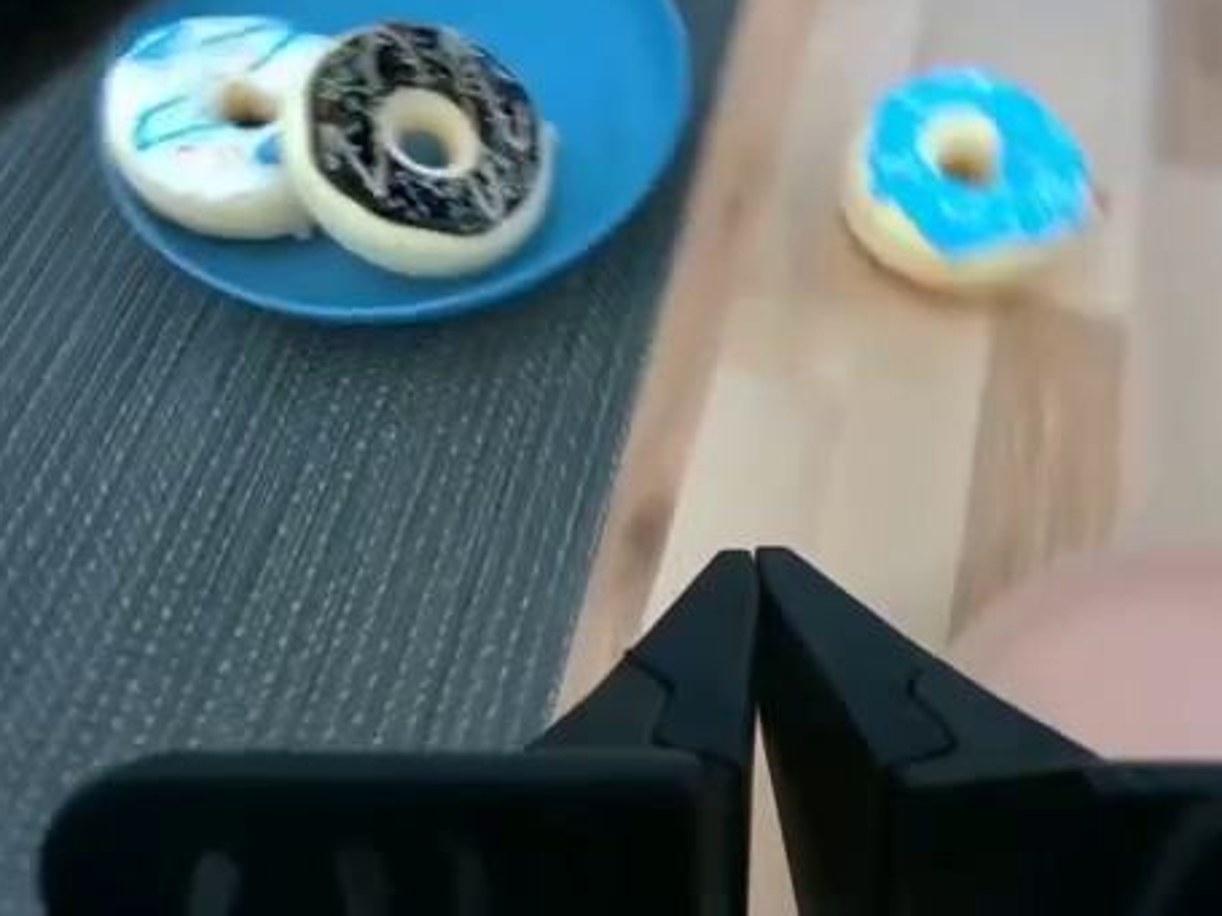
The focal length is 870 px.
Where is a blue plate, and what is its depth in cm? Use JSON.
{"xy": [562, 6], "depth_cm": 33.7}
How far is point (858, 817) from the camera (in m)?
0.064
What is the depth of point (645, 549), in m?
0.263
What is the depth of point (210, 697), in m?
0.242
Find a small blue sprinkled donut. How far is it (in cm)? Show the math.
Position in the image: (970, 194)
Endpoints: (871, 254), (1047, 110)
Size in pixels = √((1047 − 871)² + (254 − 110)²) = 227 px
Physical size ≈ 8.1 cm
Distance = focal length × physical size / size in pixels = 870 × 8.1 / 227 = 31.0 cm
